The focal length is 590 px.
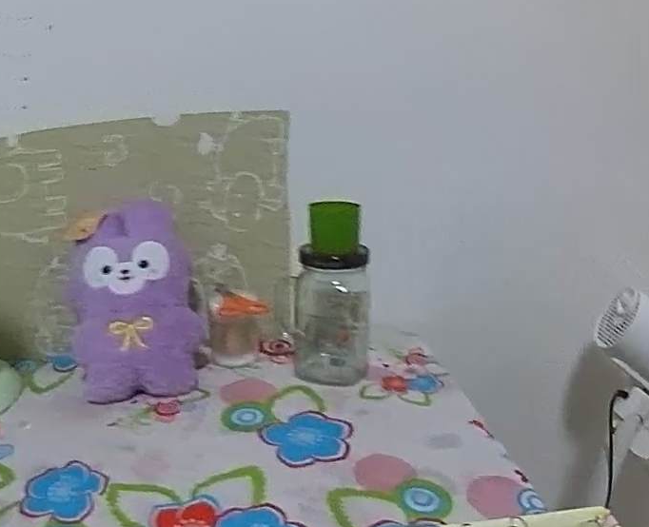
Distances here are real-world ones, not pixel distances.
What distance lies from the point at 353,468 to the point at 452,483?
0.08 m

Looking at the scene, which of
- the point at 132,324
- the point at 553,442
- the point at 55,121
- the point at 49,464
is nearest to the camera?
the point at 49,464

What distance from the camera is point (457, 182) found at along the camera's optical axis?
29.10 inches

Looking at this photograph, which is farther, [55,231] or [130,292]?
[55,231]

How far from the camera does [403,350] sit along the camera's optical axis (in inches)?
27.60

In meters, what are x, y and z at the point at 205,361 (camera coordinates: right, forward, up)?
(-0.137, 0.659, -0.111)

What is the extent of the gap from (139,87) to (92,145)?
0.09 m

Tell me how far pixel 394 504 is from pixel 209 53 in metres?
0.52

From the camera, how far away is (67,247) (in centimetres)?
65.9

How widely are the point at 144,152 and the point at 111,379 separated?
26.6cm

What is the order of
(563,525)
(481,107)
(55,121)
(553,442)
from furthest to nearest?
(553,442) > (481,107) > (55,121) > (563,525)

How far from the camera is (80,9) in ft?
1.95

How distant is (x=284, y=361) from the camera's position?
66.3cm

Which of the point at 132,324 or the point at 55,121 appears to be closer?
the point at 132,324

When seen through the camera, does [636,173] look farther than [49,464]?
Yes

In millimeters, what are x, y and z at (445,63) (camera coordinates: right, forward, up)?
(152, 697, 256)

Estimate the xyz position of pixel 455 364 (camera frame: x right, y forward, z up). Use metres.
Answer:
(0.185, 0.804, -0.136)

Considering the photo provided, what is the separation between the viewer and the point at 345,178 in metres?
0.71

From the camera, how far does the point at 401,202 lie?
2.398 ft

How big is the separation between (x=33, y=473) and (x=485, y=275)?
1.976ft

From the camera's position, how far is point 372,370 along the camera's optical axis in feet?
2.12

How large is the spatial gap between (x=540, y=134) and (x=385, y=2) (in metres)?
0.26

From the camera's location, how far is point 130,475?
44.5 centimetres
